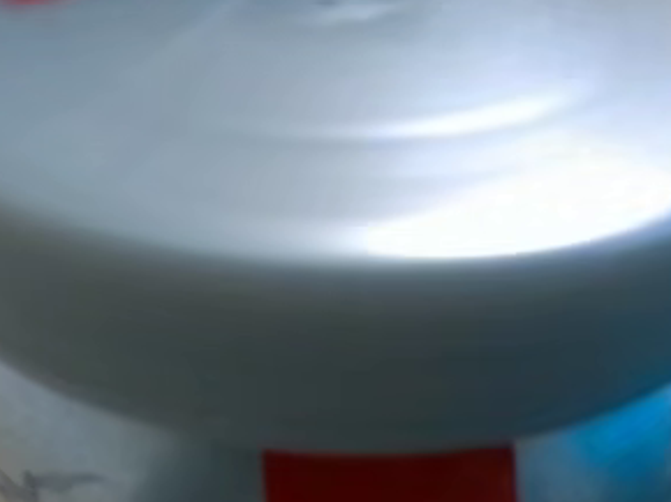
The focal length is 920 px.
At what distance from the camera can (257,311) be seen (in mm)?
52

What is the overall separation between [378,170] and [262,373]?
0.014 meters

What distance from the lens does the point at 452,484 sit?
6.0 cm

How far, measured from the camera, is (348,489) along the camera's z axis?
0.194 feet

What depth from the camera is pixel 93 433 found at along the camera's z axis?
0.060 meters

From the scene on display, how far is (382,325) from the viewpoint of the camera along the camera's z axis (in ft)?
0.171

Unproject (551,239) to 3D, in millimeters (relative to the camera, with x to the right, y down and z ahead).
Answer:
(12, -1, 54)

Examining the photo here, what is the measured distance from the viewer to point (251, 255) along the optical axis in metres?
0.051

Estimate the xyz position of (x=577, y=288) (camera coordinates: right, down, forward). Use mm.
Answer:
(14, 2, 54)

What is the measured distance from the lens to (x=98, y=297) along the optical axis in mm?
53

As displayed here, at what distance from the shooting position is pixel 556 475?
0.063 metres

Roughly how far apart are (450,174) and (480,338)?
11 millimetres

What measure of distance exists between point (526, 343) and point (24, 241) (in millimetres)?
31

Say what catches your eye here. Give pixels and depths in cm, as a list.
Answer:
- bottle (350, 364): 5.3 cm
